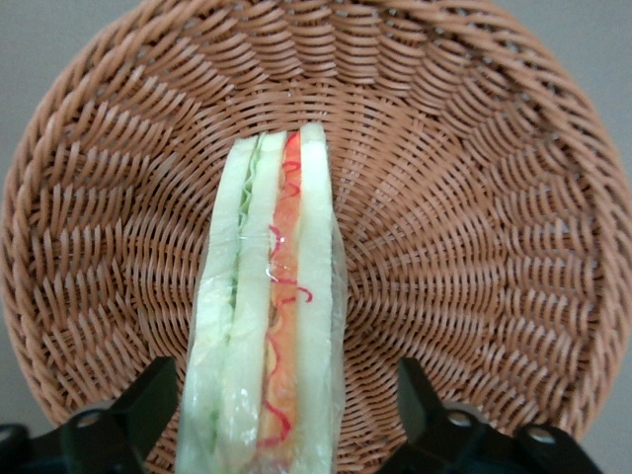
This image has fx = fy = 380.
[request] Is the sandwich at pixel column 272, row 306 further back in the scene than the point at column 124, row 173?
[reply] Nope.
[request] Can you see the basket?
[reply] Yep.
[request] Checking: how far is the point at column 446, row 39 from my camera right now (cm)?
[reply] 15.5 cm.
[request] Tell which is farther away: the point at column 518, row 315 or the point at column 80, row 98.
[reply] The point at column 518, row 315.
